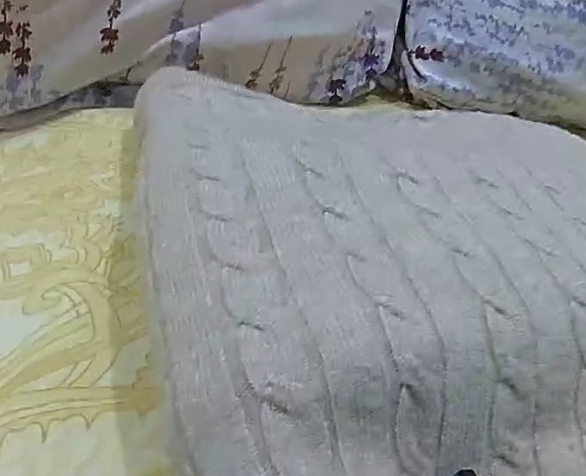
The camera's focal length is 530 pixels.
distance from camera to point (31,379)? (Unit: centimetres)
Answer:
14.6 centimetres
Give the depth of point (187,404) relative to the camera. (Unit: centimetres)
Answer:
9.9 centimetres
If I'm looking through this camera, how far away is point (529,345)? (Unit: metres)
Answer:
0.113 metres
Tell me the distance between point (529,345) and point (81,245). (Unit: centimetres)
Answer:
16.2 centimetres
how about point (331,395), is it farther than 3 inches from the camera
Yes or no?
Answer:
Yes
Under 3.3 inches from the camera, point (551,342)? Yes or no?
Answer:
No
